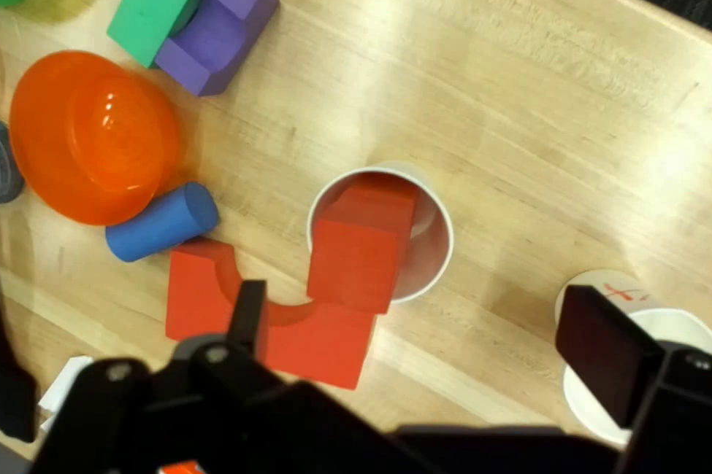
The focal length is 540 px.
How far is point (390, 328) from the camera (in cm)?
40.4
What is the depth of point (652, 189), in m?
0.33
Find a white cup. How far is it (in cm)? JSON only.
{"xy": [433, 272], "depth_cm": 29.5}
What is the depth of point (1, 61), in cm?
41.6
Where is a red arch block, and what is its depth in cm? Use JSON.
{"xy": [316, 345], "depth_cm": 38.0}
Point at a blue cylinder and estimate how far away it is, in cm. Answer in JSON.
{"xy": [159, 224], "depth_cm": 37.7}
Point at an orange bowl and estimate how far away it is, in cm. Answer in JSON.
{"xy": [93, 137], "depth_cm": 41.1}
